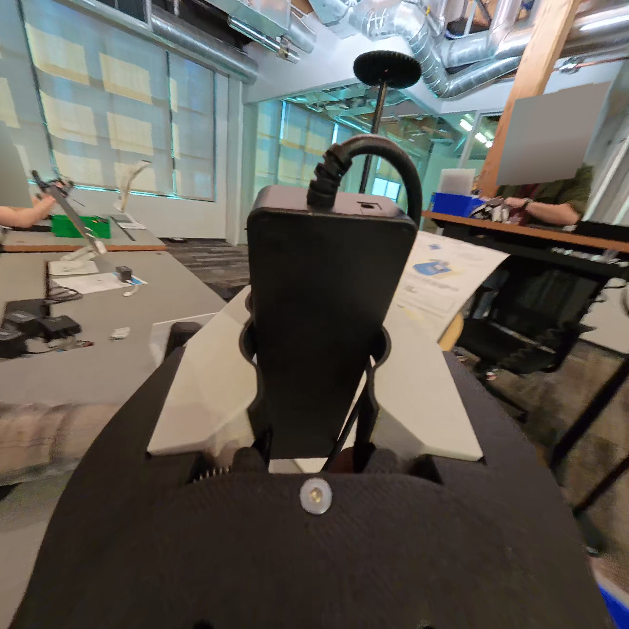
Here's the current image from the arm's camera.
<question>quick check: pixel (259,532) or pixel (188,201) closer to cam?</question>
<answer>pixel (259,532)</answer>
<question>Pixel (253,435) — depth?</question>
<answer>7 centimeters</answer>
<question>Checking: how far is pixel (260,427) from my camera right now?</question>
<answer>7 centimeters</answer>
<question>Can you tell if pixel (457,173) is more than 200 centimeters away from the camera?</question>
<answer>no</answer>
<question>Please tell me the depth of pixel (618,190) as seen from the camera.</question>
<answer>286 centimeters</answer>
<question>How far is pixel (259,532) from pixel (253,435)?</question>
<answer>3 centimeters</answer>
